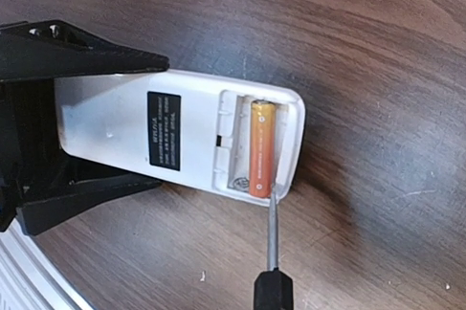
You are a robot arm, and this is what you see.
Q1. From where this photo was taken, how far away is the slim orange cylindrical battery at pixel [262, 110]? Answer in a sentence.
A1. It's 5.1 inches away.

Q2. For a two-finger grasp, how wide is the slim orange cylindrical battery at pixel [262, 110]? Tell me briefly.
A2. The slim orange cylindrical battery at pixel [262, 110]: about 0.4 inches.

